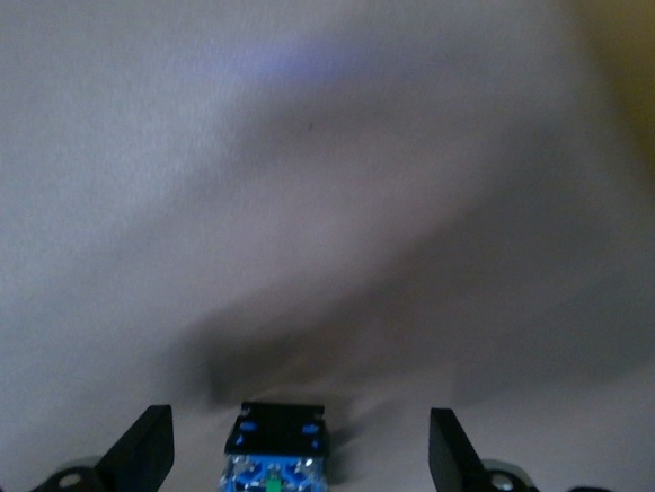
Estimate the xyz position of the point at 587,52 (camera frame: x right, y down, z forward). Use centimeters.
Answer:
(7.9, -5.9, 13.1)

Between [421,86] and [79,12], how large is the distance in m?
0.10

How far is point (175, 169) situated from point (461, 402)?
0.13 m

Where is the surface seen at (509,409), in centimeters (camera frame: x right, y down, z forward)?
(7.0, 6.3, 16.5)

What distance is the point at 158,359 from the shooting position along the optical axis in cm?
15.8

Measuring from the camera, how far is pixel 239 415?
15.3cm

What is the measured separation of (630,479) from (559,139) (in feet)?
0.47

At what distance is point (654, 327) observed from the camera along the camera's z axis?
0.16 meters

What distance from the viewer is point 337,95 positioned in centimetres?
13.6

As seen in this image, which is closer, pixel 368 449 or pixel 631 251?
pixel 631 251

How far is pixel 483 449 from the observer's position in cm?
17.0

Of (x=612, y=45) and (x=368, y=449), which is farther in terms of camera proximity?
(x=368, y=449)

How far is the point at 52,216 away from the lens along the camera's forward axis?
0.14 meters

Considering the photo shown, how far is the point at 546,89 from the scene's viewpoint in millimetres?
135

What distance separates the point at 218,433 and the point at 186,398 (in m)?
0.02

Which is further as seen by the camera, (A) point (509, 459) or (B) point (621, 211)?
(A) point (509, 459)

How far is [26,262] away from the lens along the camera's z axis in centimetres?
14.9

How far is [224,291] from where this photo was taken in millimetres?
152

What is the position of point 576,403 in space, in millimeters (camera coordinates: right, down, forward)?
(97, 61, 164)

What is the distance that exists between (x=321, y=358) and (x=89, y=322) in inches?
3.30

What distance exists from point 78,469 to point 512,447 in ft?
0.50
